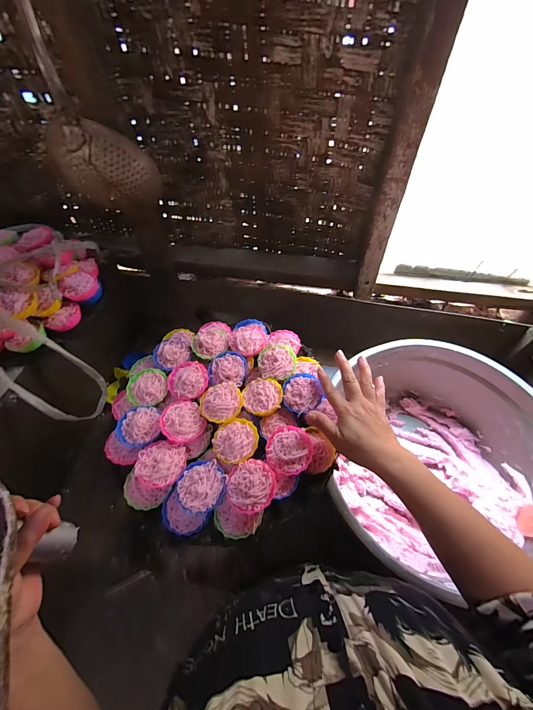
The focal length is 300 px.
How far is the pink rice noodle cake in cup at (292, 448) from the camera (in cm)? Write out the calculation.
Opposite edges: (289, 425), (289, 476)
Physical span ≈ 6.7 cm
Apparent span = 476 − 425 = 51 px
Depth = focal length × physical span ÷ apparent span = 300 × 6.7 ÷ 51 = 39.4 cm
